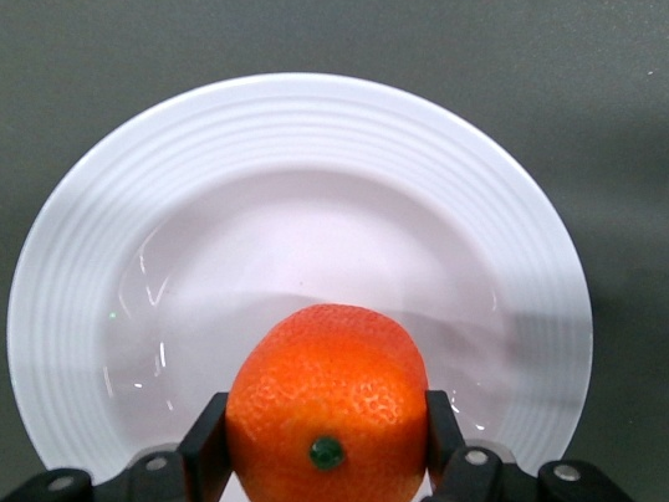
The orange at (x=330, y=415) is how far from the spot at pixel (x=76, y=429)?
13.2 cm.
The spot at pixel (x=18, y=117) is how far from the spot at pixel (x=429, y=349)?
18.6 cm.
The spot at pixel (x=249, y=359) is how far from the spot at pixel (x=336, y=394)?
3.2 cm.
